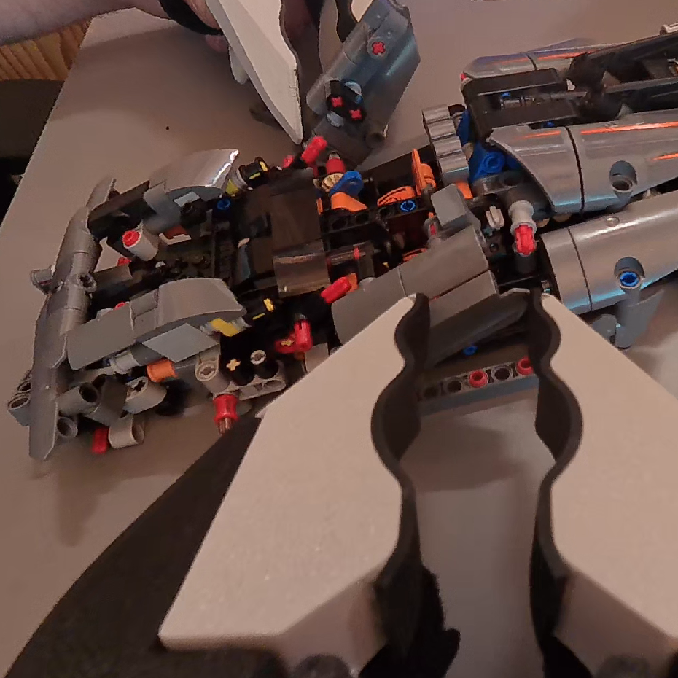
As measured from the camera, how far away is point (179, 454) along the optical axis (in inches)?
8.52

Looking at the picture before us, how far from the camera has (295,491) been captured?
0.083m

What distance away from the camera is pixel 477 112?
0.550 ft

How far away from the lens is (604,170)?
5.91 inches

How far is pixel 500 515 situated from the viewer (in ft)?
0.541

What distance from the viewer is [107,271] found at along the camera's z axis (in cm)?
22.8

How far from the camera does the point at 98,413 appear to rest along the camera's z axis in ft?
0.674

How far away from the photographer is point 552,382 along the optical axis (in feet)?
0.316
